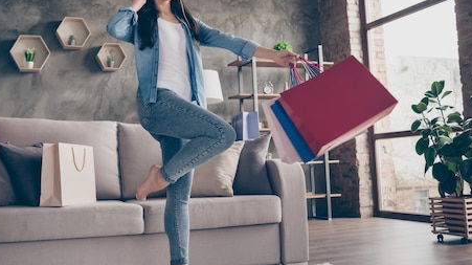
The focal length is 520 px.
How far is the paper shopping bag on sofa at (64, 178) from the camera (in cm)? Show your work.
Endpoints: (66, 143), (66, 206)
Actual size ~ 29.5 cm
Size in the image = 206 - 143 = 63 px
Distance from the camera = focal length * actual size / size in the image = 520 * 29.5 / 63 = 243.5 cm
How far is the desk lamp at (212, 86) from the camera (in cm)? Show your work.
Endpoints: (209, 69), (215, 104)
Actual size ~ 31.2 cm
Size in the image = sqrt((215 - 209)**2 + (104 - 69)**2) = 36 px
Distance from the camera = focal length * actual size / size in the image = 520 * 31.2 / 36 = 450.7 cm
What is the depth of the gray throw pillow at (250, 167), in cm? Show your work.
Endpoints: (266, 132), (269, 194)
Actual size ~ 35.6 cm
Size in the image = sqrt((269 - 266)**2 + (194 - 132)**2) = 62 px
Distance from the camera = focal length * actual size / size in the image = 520 * 35.6 / 62 = 298.6 cm
